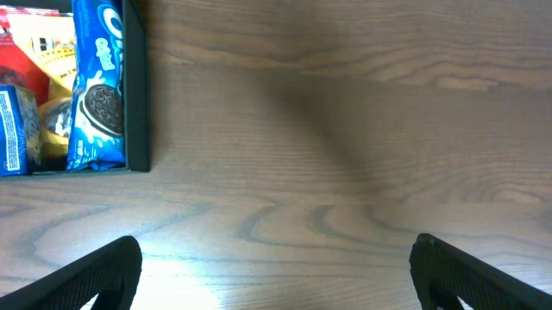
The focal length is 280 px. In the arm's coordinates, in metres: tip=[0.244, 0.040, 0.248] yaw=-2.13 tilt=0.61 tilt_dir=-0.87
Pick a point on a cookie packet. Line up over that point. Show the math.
Cookie packet: at (97, 138)
Spot straight below the gripper: (230, 212)
Offset right in the image ≈ -0.120 m
Offset up in the image ≈ 0.067 m
Image right, in the arm's axes = (cos(yaw), sin(yaw)) = (cos(-2.13), sin(-2.13)) = (-0.531, -0.848)
Image up, in the arm's axes = (-sin(yaw), cos(yaw)) = (0.848, -0.531)
Move = offset right * image right + offset up * image up = -0.120 * (-0.531, -0.848) + 0.067 * (0.848, -0.531) = (0.121, 0.066) m
Target = tip + move = (0.244, 0.040) + (0.121, 0.066) = (0.365, 0.106) m
Distance to move = sqrt(0.121^2 + 0.066^2) = 0.138 m
Lined up before moving (within 0.02 m)? 0.138 >= 0.02, so no
